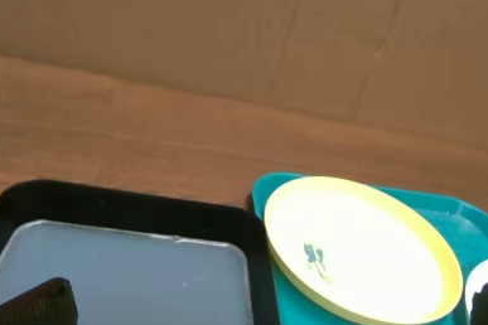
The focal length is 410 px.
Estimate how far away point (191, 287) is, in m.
0.291
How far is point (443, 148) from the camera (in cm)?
68.9
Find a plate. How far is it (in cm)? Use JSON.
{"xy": [365, 256], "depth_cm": 38.1}
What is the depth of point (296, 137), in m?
0.567
